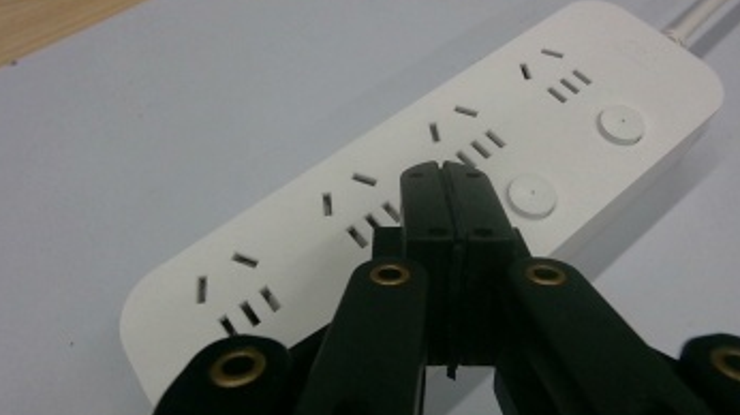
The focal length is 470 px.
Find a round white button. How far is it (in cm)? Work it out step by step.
Position in the image: (533, 195)
Endpoints: (507, 196), (555, 196)
Size in the image = 555 - 507 = 48 px
Real size: about 1.4 cm
Depth = focal length * real size / size in the image = 470 * 1.4 / 48 = 13.7 cm
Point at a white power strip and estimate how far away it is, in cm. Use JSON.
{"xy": [587, 103], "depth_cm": 15.7}
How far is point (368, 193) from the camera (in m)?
0.140
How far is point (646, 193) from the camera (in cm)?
17.8
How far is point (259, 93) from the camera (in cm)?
20.0
